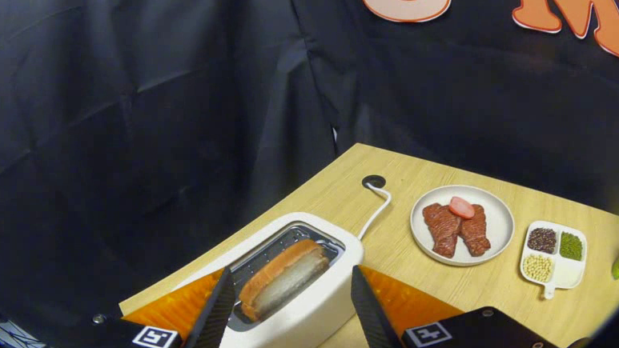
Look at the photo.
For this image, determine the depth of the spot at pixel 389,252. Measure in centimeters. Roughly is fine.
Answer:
Around 42cm.
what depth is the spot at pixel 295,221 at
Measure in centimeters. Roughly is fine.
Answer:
Around 30cm.
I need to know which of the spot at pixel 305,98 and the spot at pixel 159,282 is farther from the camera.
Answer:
The spot at pixel 305,98.
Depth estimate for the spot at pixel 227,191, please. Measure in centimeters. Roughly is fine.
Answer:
Around 90cm.
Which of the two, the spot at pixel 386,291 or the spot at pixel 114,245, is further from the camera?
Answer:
The spot at pixel 114,245.
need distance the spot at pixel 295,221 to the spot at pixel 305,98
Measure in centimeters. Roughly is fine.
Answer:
Around 77cm.
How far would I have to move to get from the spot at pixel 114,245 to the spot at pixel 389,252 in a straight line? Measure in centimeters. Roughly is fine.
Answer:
Around 75cm.
